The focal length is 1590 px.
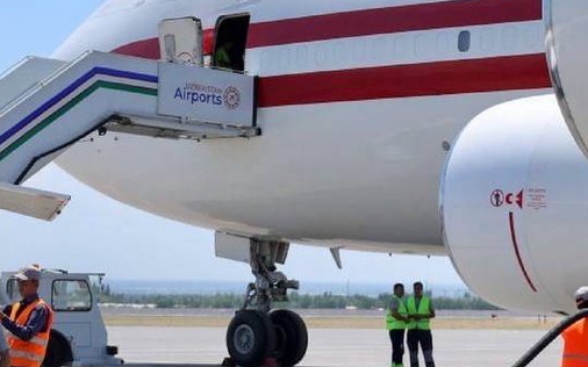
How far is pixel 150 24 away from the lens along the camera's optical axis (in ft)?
81.0

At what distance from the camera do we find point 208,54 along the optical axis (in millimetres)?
23871

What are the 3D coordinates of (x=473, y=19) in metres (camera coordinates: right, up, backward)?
(2.30, 2.11, -20.33)

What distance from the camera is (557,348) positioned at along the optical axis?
4327 cm

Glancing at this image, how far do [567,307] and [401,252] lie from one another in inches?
369

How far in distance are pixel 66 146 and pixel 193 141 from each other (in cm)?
238

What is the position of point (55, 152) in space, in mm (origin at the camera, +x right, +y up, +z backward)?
(-3239, 418, -22130)

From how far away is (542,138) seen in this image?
14811 mm

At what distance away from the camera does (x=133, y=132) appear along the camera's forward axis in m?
23.3

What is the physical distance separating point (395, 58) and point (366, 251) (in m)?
4.19

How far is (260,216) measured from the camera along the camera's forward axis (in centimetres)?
2393

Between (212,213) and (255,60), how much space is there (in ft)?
8.77

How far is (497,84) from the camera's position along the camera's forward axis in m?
19.9

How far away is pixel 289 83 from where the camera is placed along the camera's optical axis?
22596 millimetres

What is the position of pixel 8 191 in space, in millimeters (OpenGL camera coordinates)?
(-2055, -56, -11780)

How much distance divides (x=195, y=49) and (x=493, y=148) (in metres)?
9.61

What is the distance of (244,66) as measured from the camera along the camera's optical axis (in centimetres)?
2336
